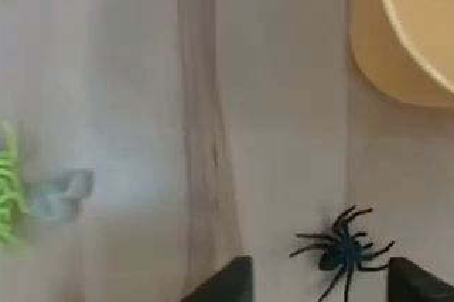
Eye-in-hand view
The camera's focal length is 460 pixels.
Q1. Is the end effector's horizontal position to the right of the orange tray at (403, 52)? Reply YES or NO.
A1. NO

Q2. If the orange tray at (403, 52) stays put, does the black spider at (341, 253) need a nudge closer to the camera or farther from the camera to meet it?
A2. closer

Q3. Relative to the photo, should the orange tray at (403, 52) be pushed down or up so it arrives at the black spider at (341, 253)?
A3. down

